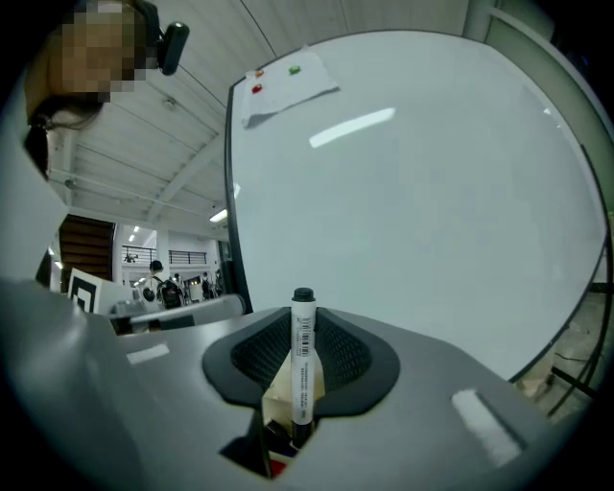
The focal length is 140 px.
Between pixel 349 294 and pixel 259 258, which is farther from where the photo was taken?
pixel 259 258

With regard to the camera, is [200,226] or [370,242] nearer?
[370,242]

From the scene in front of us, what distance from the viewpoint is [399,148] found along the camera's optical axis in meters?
0.14

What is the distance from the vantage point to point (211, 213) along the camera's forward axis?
2.70 meters

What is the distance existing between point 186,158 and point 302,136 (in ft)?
7.12

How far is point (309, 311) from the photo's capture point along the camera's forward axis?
9.5 centimetres

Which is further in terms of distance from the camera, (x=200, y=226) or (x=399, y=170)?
(x=200, y=226)

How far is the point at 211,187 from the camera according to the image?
2.06 meters

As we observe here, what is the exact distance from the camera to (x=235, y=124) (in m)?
0.24

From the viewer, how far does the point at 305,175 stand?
17.8 centimetres

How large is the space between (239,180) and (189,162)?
2110 millimetres

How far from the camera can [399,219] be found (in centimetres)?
14.0

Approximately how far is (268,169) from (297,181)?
0.187ft

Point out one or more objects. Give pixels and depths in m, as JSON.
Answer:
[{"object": "large white whiteboard", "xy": [433, 191], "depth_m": 0.128}, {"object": "black cap", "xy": [303, 294], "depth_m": 0.098}]

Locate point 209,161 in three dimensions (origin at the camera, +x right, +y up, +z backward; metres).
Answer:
(-1.163, 0.955, -1.395)

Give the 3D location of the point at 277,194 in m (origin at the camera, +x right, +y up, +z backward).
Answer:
(-0.041, 0.065, -0.189)

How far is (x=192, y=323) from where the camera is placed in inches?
3.54

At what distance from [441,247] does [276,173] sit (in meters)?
0.23
